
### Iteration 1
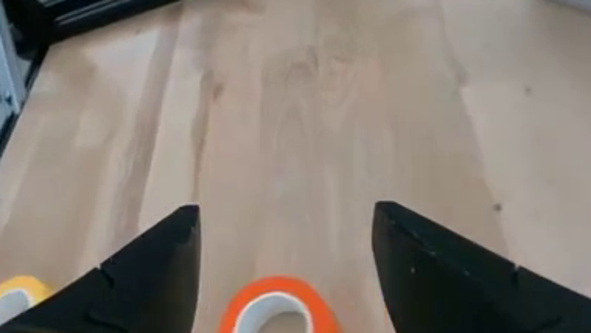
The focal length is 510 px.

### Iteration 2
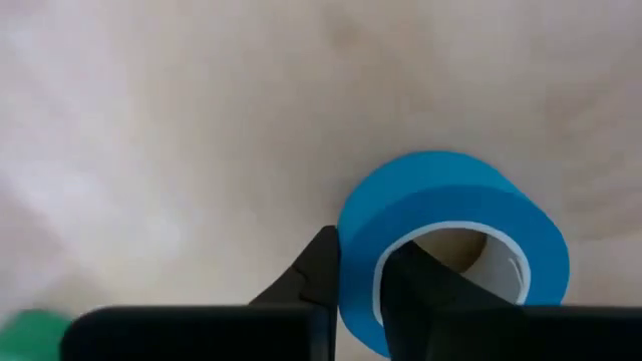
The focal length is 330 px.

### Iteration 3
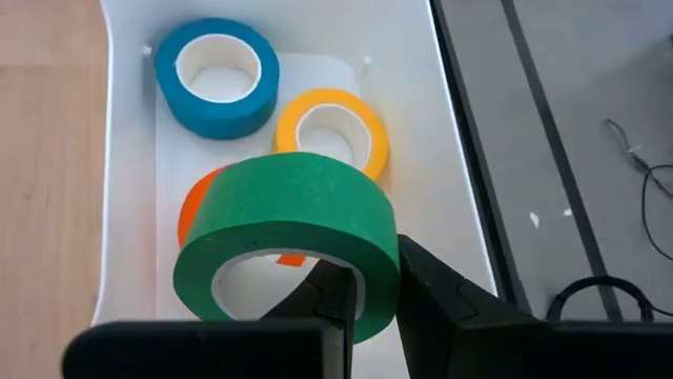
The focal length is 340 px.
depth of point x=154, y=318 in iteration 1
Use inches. 2.7 in
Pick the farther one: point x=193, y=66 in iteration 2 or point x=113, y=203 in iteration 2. Point x=113, y=203 in iteration 2
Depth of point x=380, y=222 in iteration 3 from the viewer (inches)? 3.4 in
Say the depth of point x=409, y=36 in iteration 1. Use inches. 15.1 in
